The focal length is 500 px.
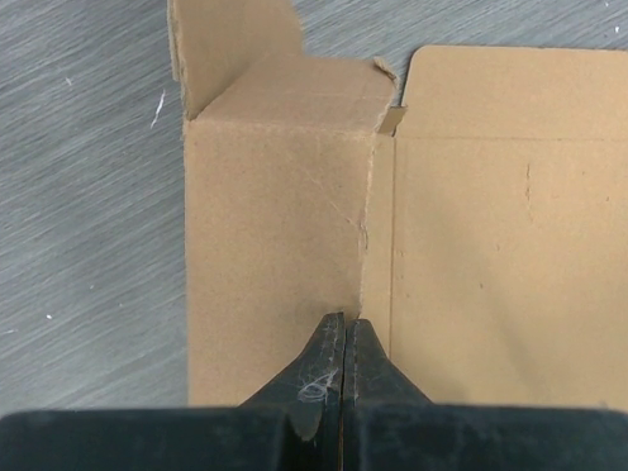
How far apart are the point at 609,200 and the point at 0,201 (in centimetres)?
41.5

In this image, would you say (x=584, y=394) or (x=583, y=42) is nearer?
(x=583, y=42)

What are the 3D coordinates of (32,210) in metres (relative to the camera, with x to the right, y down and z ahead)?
(-0.184, -0.016, 0.337)

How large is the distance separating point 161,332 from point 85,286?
0.059 m

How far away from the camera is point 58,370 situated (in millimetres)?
354

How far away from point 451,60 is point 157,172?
8.13 inches

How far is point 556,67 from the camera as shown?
0.330 meters

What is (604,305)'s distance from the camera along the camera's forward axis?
0.357 meters

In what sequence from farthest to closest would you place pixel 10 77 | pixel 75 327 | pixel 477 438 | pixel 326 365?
pixel 75 327 → pixel 10 77 → pixel 326 365 → pixel 477 438

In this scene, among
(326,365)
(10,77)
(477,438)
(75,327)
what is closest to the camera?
(477,438)

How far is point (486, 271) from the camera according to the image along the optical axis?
1.145ft

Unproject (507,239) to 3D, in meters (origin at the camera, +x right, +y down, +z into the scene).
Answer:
(0.137, 0.003, 0.346)

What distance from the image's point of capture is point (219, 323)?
158 mm

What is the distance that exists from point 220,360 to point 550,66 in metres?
0.295

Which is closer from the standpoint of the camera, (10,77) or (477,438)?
(477,438)

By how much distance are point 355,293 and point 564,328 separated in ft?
0.917

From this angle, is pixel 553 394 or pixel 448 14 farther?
pixel 553 394

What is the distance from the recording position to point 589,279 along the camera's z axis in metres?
0.353

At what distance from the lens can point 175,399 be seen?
36.0cm

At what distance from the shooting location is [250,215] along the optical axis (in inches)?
5.79

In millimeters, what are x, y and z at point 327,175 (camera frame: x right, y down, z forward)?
(4, -17, 141)

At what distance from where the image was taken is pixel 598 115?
0.335 meters

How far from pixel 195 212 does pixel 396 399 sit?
0.090 metres
